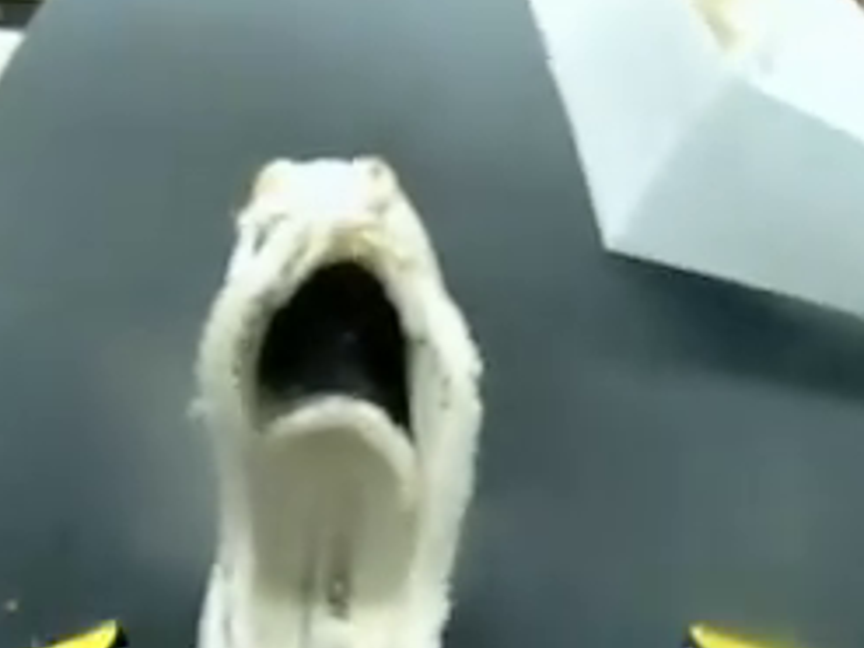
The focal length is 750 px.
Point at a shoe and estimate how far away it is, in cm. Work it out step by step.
Location: (327, 467)
Edges: (211, 471), (473, 471)
Apparent span = 473 - 211 = 262 px
Actual span ≈ 8.1 cm
Distance from the camera = focal length * actual span / apparent span = 750 * 8.1 / 262 = 23.2 cm
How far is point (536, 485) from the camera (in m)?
0.338
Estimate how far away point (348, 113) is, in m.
0.441
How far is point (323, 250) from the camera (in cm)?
26.2
